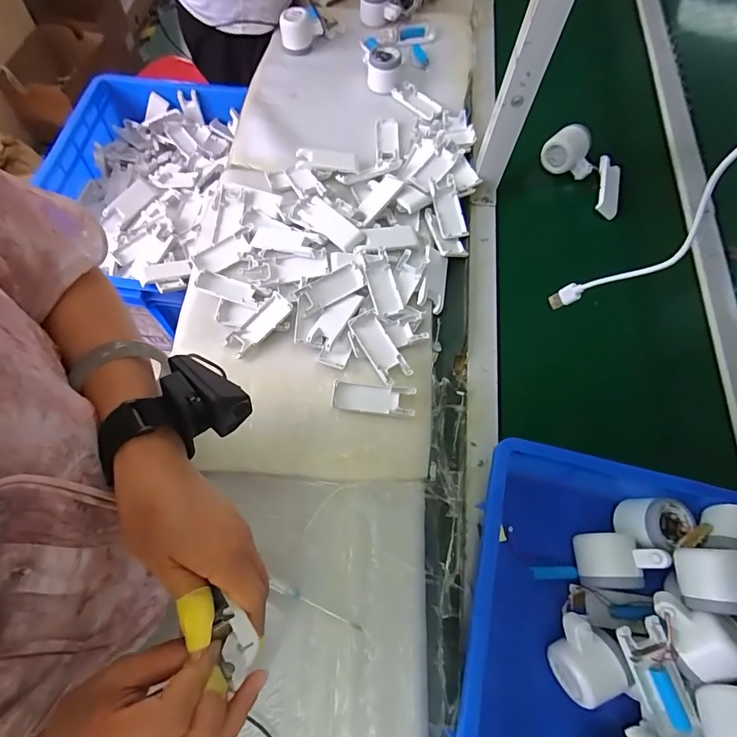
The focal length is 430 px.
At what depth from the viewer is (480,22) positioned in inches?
38.09

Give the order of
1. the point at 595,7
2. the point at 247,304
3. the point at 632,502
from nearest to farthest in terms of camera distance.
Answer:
the point at 632,502, the point at 247,304, the point at 595,7

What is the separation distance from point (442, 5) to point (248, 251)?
2.491 ft

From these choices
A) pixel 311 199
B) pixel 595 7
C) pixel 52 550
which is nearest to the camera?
pixel 52 550

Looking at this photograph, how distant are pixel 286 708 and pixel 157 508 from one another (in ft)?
1.042

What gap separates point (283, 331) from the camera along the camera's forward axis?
23.35 inches

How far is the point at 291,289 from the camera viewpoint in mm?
620

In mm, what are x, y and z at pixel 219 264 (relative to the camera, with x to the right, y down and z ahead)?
(-220, -150, 625)

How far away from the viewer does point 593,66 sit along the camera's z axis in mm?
1362

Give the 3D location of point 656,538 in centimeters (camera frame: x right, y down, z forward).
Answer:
(29.9, 18.0, 46.6)

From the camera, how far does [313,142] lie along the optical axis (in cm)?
76.6

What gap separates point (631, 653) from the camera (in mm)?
402

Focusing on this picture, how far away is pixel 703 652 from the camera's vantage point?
0.401 metres

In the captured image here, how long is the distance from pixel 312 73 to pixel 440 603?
925mm

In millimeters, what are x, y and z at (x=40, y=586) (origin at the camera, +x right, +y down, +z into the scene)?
(-184, 122, 218)

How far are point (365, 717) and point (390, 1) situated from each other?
1.191 m

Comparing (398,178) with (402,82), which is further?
(402,82)

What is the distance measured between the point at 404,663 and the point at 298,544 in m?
0.165

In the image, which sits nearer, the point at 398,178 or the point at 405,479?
the point at 405,479

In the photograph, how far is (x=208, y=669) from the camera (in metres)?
0.220

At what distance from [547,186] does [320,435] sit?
0.607 m

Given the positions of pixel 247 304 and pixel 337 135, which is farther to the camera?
pixel 337 135

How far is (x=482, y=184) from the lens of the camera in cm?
73.4
